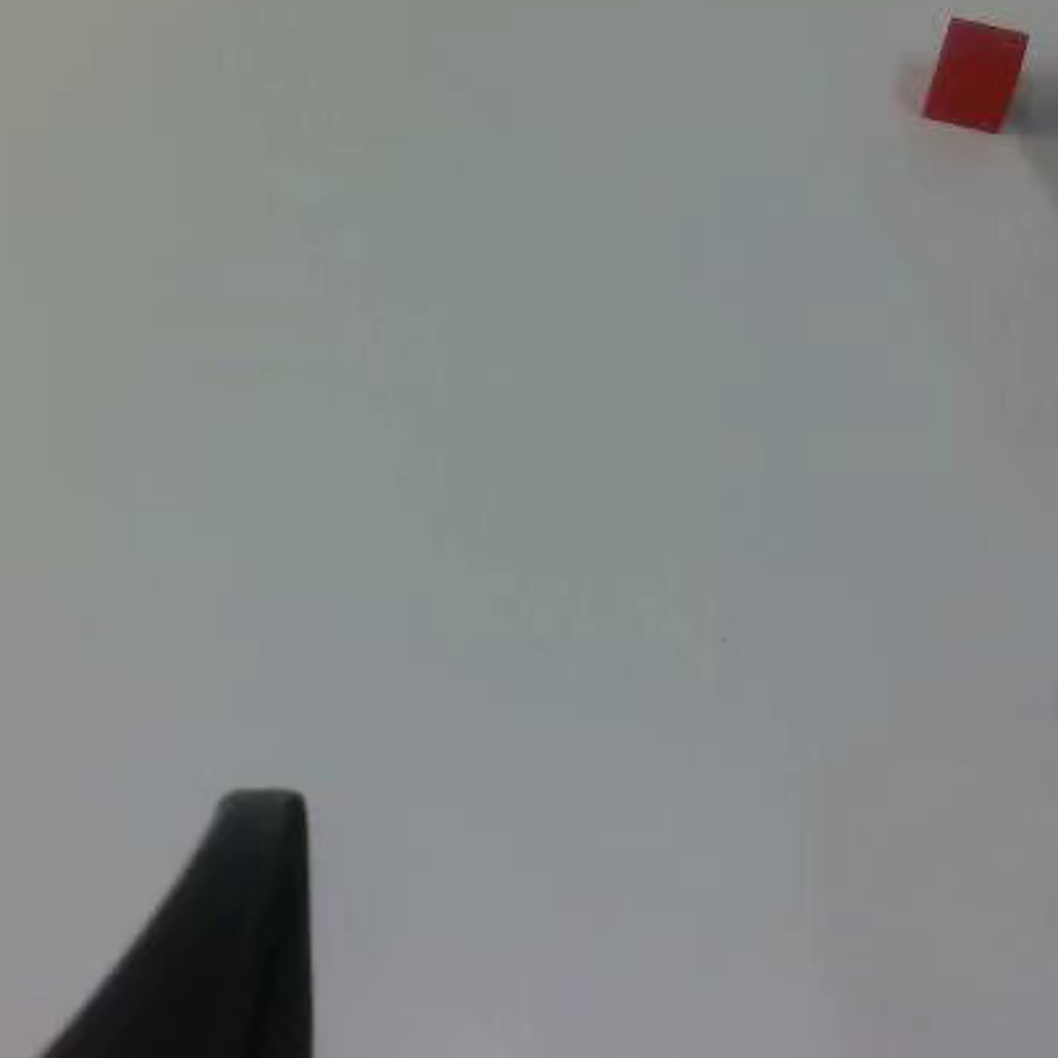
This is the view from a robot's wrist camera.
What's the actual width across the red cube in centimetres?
around 2.8 centimeters

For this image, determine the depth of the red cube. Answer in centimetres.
around 60.9 centimeters

